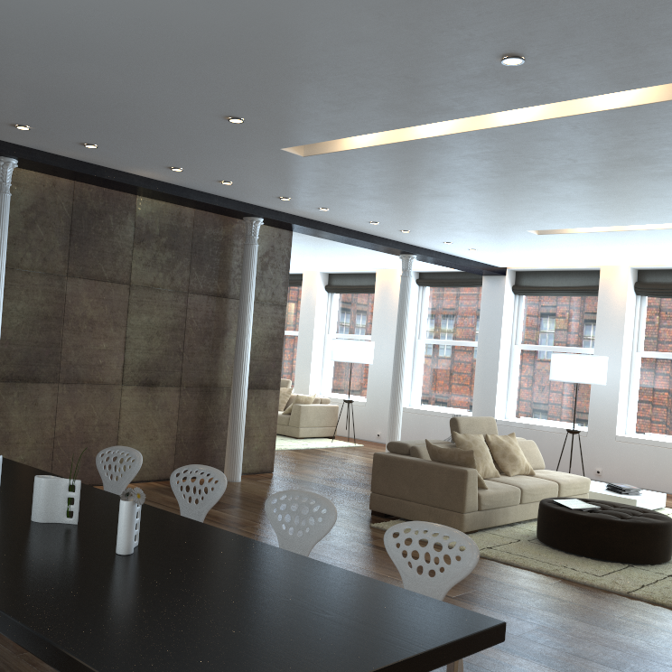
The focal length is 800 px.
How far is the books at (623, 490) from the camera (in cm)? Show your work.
Opposite edges: (606, 488), (640, 493)
True size: about 38.9 cm
Size in the image = sqrt((640 - 606)^2 + (493 - 488)^2) = 34 px
Distance = focal length * true size / size in the image = 800 * 38.9 / 34 = 915.3 cm
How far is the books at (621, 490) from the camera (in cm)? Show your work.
Opposite edges: (606, 487), (640, 492)
True size: about 38.5 cm
Size in the image = sqrt((640 - 606)^2 + (492 - 487)^2) = 34 px
Distance = focal length * true size / size in the image = 800 * 38.5 / 34 = 905.9 cm
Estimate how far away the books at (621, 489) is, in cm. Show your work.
Opposite edges: (606, 487), (640, 490)
True size: about 39.0 cm
Size in the image = sqrt((640 - 606)^2 + (490 - 487)^2) = 34 px
Distance = focal length * true size / size in the image = 800 * 39.0 / 34 = 917.6 cm
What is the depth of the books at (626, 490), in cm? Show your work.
Opposite edges: (606, 488), (640, 492)
True size: about 38.7 cm
Size in the image = sqrt((640 - 606)^2 + (492 - 488)^2) = 34 px
Distance = focal length * true size / size in the image = 800 * 38.7 / 34 = 910.6 cm
